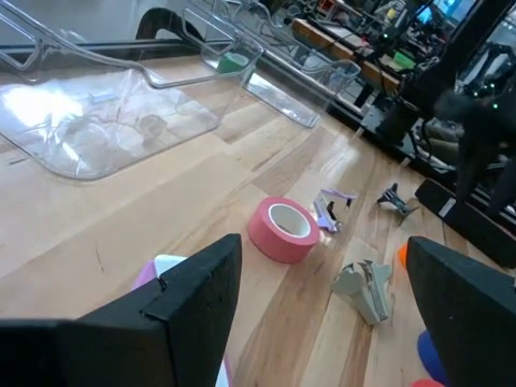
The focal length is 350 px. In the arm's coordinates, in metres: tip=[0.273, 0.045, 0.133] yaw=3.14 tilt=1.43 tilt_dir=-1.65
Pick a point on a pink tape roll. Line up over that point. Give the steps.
Pink tape roll: pixel (287, 228)
Going straight down, the gripper lands: below the picture
Offset right in the picture ≈ 0.039 m
Offset up in the picture ≈ 0.182 m
Picture right, in the arm's axes = (cos(yaw), sin(yaw)) = (cos(3.14), sin(3.14)) = (-1.000, 0.002)
Picture up, in the arm's axes = (-sin(yaw), cos(yaw)) = (-0.002, -1.000)
Move = offset right · picture right + offset up · picture up = 0.039 · (-1.000, 0.002) + 0.182 · (-0.002, -1.000) = (-0.039, -0.182) m
Target = tip + move = (0.273, 0.045) + (-0.039, -0.182) = (0.234, -0.137) m
Length of the move = √((-0.039)² + (-0.182)²) = 0.186 m
Already lined up (within 0.02 m)? 0.186 ≥ 0.02, so no
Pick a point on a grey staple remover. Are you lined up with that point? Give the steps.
Grey staple remover: pixel (368, 288)
Going straight down, the gripper lands: below the picture
Offset right in the picture ≈ 0.118 m
Offset up in the picture ≈ 0.141 m
Picture right, in the arm's axes = (cos(yaw), sin(yaw)) = (cos(3.14), sin(3.14)) = (-1.000, 0.002)
Picture up, in the arm's axes = (-sin(yaw), cos(yaw)) = (-0.002, -1.000)
Move = offset right · picture right + offset up · picture up = 0.118 · (-1.000, 0.002) + 0.141 · (-0.002, -1.000) = (-0.118, -0.141) m
Target = tip + move = (0.273, 0.045) + (-0.118, -0.141) = (0.155, -0.096) m
Length of the move = √((-0.118)² + (-0.141)²) = 0.184 m
Lined up (within 0.02 m)? 0.184 ≥ 0.02, so no
